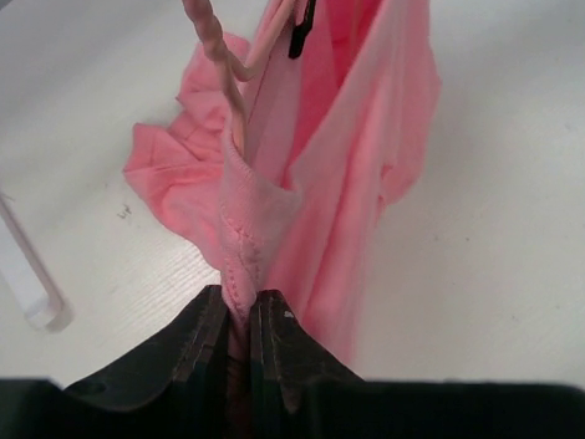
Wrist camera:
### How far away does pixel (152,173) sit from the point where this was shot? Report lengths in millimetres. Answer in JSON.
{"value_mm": 438}

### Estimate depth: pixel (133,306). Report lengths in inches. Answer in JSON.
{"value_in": 17.6}

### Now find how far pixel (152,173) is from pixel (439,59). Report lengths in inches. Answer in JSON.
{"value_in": 11.1}

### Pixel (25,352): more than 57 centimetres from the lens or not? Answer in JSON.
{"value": false}

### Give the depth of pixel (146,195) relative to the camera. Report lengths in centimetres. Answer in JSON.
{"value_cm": 44.0}

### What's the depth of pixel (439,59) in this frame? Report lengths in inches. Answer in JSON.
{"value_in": 18.1}

